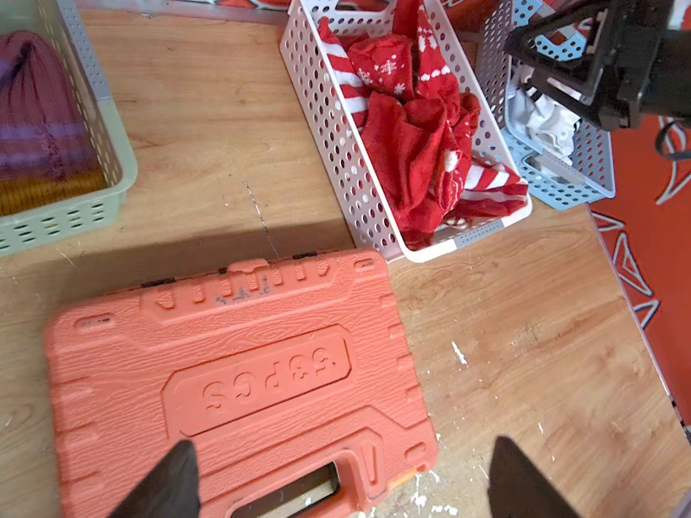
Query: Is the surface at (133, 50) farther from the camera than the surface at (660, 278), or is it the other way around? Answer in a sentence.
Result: My answer is the surface at (660, 278).
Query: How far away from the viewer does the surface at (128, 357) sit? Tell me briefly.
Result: Approximately 26 centimetres.
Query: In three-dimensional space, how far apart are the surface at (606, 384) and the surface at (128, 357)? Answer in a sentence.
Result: They're about 60 centimetres apart.
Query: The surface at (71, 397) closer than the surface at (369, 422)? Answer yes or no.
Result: Yes
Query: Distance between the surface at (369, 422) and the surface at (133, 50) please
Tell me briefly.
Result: Best guess: 39 centimetres.
